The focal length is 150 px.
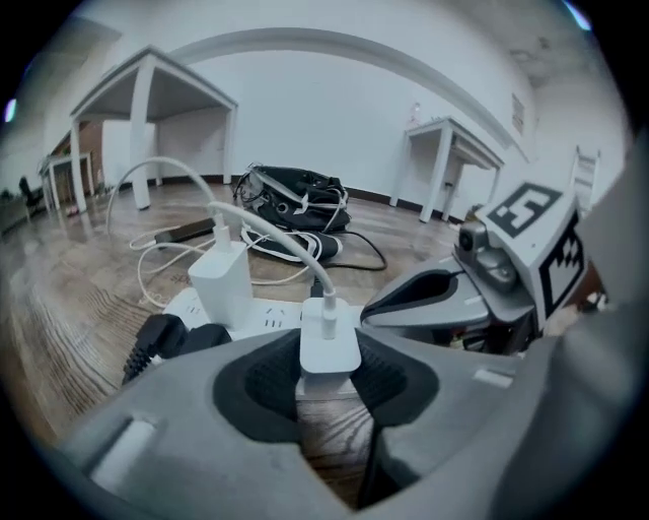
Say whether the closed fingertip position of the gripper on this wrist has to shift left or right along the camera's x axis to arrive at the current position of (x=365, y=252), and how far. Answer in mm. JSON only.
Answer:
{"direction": "right", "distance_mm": 95}

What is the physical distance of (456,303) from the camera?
8.8cm

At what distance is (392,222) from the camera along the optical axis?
73.5 cm

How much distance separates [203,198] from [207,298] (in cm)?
85.4

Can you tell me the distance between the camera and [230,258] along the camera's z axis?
10.2cm

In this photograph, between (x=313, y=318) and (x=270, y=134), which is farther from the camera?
(x=270, y=134)

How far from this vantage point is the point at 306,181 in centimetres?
70.1

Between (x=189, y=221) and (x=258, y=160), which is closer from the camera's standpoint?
(x=189, y=221)

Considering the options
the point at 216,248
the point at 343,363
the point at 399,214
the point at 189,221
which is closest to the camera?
the point at 343,363

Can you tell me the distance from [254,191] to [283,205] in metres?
0.18

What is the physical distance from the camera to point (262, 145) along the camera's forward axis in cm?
112.7

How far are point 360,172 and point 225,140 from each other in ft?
4.13

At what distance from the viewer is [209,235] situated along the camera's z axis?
0.32m

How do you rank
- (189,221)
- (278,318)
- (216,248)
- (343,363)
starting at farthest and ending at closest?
(189,221), (278,318), (216,248), (343,363)

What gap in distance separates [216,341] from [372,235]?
0.50 meters

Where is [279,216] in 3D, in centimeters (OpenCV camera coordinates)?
(-12.2, -10.8, 40.2)

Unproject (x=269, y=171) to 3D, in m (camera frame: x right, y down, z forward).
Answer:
(-0.236, -0.367, 0.591)

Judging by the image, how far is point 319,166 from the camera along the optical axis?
49.69 inches

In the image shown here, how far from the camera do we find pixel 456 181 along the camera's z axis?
1.30m

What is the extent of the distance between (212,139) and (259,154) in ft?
1.65

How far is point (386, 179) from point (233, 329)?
1.64 metres

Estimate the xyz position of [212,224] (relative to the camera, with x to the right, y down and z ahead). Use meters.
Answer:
(-0.289, -0.081, 0.342)

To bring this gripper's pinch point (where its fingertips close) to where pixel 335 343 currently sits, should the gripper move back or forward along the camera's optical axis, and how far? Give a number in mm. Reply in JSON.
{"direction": "back", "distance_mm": 27}

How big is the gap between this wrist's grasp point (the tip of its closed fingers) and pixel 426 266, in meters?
0.11

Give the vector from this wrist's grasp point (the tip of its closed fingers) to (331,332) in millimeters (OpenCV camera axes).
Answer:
(-4, -9, -27)

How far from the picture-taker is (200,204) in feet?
1.81

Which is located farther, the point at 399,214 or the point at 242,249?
the point at 399,214
